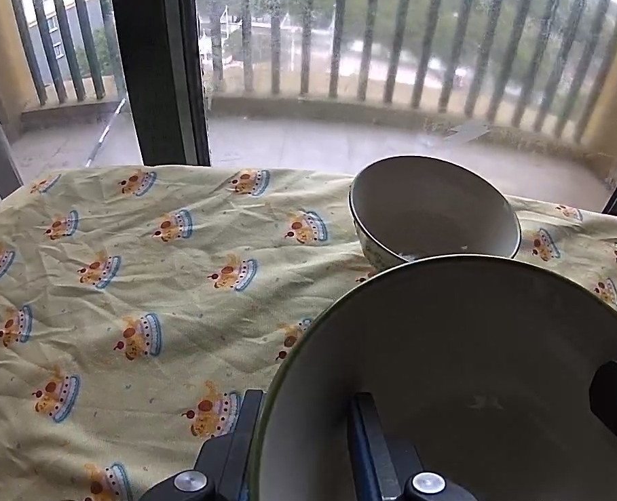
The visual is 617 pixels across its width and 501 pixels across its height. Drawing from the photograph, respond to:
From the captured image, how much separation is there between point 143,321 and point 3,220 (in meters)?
0.213

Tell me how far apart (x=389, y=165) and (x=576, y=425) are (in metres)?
0.251

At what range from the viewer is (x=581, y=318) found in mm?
112

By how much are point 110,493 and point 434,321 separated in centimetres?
21.6

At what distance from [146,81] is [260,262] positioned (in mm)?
318

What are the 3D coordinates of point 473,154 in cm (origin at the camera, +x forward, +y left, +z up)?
(61.2, -25.8, 15.5)

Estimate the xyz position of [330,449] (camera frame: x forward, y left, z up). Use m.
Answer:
(0.100, -0.006, -0.051)

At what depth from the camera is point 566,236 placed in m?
0.383

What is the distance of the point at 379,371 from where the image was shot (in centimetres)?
11.5

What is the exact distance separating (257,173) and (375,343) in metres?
0.320

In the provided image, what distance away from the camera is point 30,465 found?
202 mm

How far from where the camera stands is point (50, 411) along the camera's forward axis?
23.1 centimetres

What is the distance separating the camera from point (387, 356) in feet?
0.380

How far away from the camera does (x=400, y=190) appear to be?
1.072 feet

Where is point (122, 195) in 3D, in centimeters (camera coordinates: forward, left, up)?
(38.5, 18.4, 5.8)

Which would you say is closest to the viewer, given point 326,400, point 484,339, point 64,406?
point 326,400

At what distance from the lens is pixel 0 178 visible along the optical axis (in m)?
1.198

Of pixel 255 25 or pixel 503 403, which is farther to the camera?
pixel 255 25

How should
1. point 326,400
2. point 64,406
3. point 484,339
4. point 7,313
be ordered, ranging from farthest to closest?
1. point 7,313
2. point 64,406
3. point 484,339
4. point 326,400

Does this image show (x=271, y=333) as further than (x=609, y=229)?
No

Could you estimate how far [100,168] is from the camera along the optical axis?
1.353ft

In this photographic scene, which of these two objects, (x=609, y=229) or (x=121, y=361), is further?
(x=609, y=229)

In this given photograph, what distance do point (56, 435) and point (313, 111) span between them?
51.8 centimetres
